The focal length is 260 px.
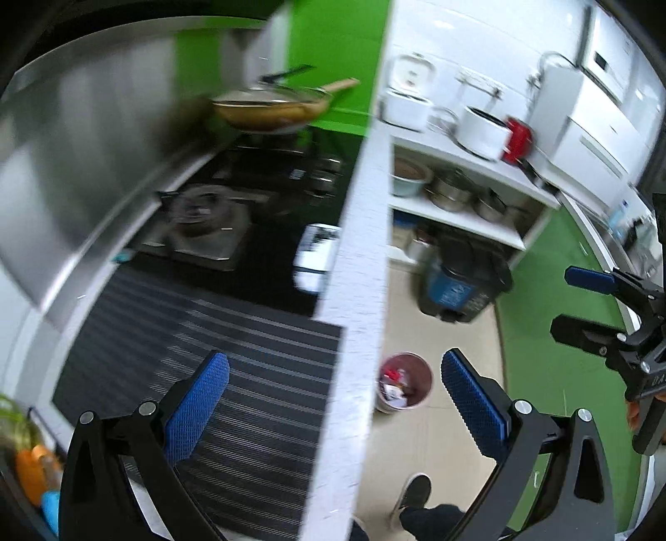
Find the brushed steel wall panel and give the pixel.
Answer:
(83, 157)

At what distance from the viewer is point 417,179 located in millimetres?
1138

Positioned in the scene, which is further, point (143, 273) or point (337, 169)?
point (337, 169)

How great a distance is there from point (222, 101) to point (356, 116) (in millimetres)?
550

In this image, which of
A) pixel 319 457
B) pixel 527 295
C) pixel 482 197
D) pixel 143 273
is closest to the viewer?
pixel 319 457

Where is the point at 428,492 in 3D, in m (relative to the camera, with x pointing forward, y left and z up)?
(0.708, -0.373, -0.843)

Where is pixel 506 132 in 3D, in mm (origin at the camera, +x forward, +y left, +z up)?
(750, -711, 616)

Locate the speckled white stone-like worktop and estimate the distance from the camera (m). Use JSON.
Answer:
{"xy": [354, 291], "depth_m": 0.379}

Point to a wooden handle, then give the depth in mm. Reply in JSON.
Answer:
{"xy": [341, 86], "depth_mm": 676}

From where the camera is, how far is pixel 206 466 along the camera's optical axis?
204 millimetres

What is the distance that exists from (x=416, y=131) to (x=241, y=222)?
2.960 feet

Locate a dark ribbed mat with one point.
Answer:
(233, 358)

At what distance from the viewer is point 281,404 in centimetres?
26.7

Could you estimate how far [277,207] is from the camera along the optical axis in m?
0.47

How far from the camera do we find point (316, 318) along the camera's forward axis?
343 millimetres

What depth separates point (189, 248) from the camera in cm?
37.8

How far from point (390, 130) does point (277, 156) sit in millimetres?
531

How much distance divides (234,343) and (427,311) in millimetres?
1164

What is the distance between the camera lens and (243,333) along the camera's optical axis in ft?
1.04

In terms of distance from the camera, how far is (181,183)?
20.23 inches
